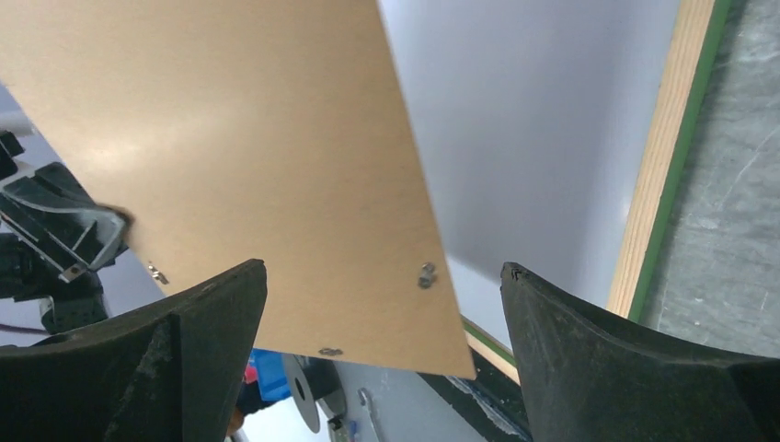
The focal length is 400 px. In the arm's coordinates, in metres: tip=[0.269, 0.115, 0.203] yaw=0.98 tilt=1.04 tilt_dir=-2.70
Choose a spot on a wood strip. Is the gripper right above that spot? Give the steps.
Wood strip: at (683, 77)
Going straight down, the gripper lands at: (640, 181)
Error right in the image ≈ 0.013 m
Error up in the image ≈ 0.062 m
Image right, in the arm's axes = (cos(yaw), sin(yaw)) = (cos(0.98), sin(0.98)) = (0.557, 0.830)
Image up, in the arm's axes = (-sin(yaw), cos(yaw)) = (-0.830, 0.557)
Move = error right × image right + error up × image up = 0.013 × (0.557, 0.830) + 0.062 × (-0.830, 0.557) = (-0.044, 0.045) m
New position = tip + move = (0.269, 0.115) + (-0.044, 0.045) = (0.225, 0.160) m
Distance to move = √((-0.044)² + 0.045²) = 0.063 m
Lined up (within 0.02 m)? 0.063 ≥ 0.02, so no
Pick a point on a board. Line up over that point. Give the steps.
Board: at (215, 110)
Going straight down, the gripper lands at: (640, 181)
Error right in the image ≈ -0.149 m
Error up in the image ≈ 0.043 m
Image right, in the arm's axes = (cos(yaw), sin(yaw)) = (cos(0.98), sin(0.98)) = (0.557, 0.830)
Image up, in the arm's axes = (-sin(yaw), cos(yaw)) = (-0.830, 0.557)
Move = error right × image right + error up × image up = -0.149 × (0.557, 0.830) + 0.043 × (-0.830, 0.557) = (-0.119, -0.100) m
New position = tip + move = (0.269, 0.115) + (-0.119, -0.100) = (0.150, 0.015) m
Distance to move = √((-0.119)² + (-0.100)²) = 0.155 m
Lined up already (within 0.02 m)? 0.155 ≥ 0.02, so no
